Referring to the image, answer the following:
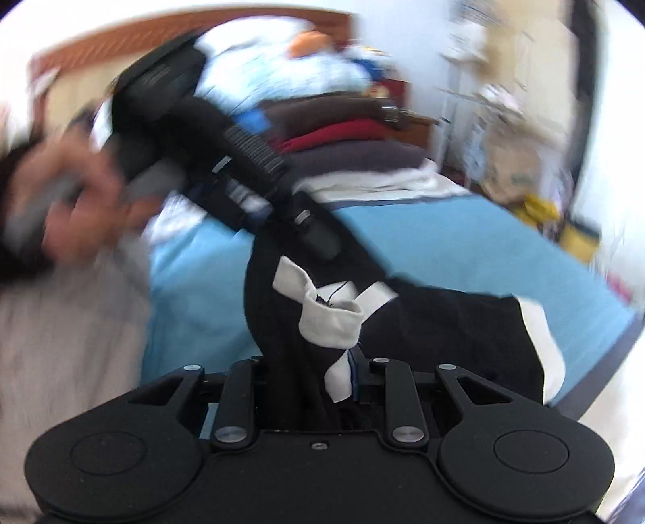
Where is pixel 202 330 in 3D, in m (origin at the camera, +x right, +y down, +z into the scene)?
(-0.121, 0.054, 0.296)

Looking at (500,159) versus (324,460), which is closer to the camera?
(324,460)

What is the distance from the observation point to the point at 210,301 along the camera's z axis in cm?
33.0

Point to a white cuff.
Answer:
(331, 323)

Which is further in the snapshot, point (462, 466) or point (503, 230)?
point (503, 230)

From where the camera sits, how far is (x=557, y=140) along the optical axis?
1.22 metres

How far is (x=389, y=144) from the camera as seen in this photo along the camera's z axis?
0.58m

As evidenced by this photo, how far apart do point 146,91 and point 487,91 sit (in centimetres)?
148.2

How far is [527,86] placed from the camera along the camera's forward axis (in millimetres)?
1245

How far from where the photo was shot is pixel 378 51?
1.08 metres

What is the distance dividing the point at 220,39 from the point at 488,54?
180.4 centimetres

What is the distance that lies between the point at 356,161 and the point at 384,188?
3.67 inches

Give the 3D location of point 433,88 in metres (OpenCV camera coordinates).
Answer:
(0.738, -1.223, 1.534)

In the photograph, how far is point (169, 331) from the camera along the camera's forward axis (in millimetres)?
291

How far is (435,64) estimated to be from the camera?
1.44 meters

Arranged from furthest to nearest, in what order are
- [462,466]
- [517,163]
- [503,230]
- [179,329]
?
[517,163]
[503,230]
[179,329]
[462,466]

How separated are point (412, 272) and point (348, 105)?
0.37 metres

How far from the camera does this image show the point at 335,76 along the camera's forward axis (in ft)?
2.35
